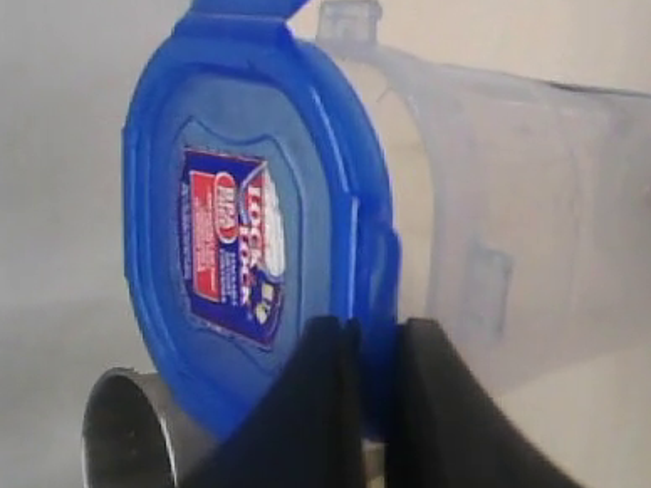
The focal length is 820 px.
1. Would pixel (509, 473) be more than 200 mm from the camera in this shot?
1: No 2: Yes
1
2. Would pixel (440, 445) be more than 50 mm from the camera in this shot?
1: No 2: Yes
2
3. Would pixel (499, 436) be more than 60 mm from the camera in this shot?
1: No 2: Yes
2
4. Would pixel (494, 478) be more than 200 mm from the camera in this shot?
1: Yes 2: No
2
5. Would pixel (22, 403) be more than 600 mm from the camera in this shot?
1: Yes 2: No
2
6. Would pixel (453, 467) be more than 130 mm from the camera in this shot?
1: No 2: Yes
1
